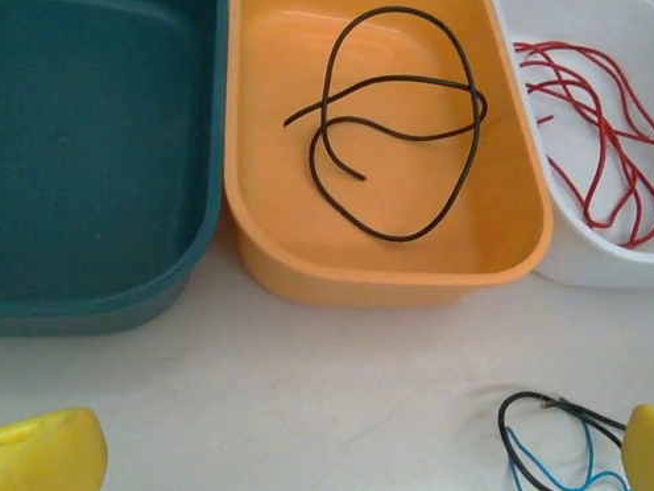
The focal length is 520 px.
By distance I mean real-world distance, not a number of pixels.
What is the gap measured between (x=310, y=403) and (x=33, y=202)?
0.17 metres

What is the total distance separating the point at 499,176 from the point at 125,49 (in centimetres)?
23.8

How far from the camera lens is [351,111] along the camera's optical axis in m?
0.34

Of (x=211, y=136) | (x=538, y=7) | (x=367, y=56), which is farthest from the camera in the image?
(x=538, y=7)

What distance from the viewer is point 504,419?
26.0cm

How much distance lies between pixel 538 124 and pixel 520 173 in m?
0.12

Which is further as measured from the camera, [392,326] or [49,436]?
[392,326]

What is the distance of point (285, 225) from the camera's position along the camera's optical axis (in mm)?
290

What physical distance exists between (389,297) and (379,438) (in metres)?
0.07

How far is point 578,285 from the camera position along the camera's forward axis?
315mm

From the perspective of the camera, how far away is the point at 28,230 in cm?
25.8

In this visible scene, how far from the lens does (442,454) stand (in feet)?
0.84

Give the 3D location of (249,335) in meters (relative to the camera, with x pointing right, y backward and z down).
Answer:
(-0.038, -0.261, 0.045)

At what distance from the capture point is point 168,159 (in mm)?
293

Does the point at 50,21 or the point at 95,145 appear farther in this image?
the point at 50,21

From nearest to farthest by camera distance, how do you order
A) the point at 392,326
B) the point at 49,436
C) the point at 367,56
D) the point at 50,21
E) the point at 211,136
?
the point at 49,436 < the point at 211,136 < the point at 392,326 < the point at 50,21 < the point at 367,56

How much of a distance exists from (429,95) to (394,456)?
240 millimetres

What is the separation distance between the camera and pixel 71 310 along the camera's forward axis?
186 millimetres

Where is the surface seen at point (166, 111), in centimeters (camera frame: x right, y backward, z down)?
(-9.3, -30.7, -7.8)

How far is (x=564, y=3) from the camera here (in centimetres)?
39.1

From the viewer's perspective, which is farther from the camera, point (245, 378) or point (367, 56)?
point (367, 56)

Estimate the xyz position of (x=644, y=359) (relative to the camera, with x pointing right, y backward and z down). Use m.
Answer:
(0.196, -0.309, 0.071)

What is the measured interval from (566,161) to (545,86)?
2.77 inches
